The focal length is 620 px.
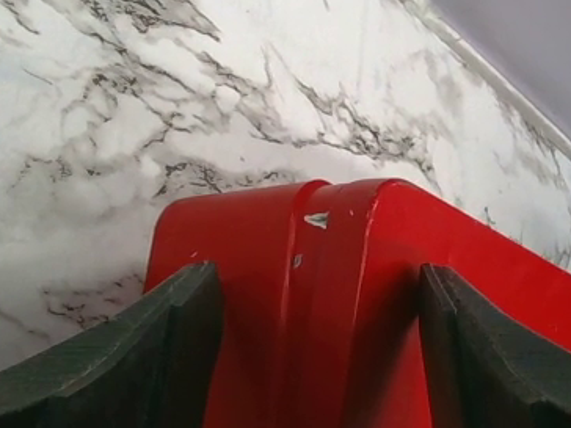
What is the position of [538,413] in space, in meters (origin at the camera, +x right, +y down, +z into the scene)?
(0.026, 0.021, 0.061)

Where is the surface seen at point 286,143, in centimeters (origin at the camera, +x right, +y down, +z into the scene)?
(0.1, -2.6, 22.8)

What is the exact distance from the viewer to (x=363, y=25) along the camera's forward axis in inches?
10.66

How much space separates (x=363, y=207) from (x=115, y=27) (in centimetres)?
9.5

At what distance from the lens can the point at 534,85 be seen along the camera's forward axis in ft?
1.34

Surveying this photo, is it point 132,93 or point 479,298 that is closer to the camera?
point 479,298

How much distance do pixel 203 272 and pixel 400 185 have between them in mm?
49

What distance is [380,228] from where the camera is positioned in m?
0.13

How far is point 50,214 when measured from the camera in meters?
0.16

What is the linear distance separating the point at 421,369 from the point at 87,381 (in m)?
0.09

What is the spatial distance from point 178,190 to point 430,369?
0.320 ft

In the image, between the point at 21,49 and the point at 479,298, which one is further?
the point at 21,49

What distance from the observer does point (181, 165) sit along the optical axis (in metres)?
0.19

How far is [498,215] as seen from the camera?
361 millimetres

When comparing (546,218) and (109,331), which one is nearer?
(109,331)

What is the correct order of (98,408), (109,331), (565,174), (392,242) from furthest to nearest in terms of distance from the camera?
(565,174), (392,242), (109,331), (98,408)

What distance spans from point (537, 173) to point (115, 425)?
388 mm

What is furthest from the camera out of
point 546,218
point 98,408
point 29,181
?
point 546,218

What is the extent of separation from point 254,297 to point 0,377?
6.6 centimetres

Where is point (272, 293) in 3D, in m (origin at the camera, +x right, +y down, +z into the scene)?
(-0.003, 0.018, 0.140)

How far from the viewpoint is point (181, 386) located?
116 millimetres

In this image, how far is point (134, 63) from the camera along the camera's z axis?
0.18 m

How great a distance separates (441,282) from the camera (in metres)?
0.12
